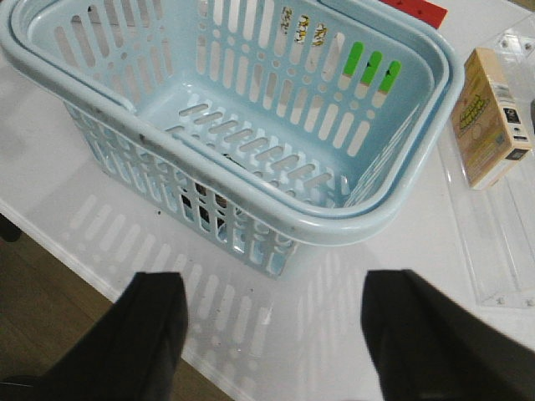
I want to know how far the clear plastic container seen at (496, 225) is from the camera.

Its depth is about 0.475 m.

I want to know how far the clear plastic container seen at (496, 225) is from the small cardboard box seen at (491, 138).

The distance is about 0.100 m.

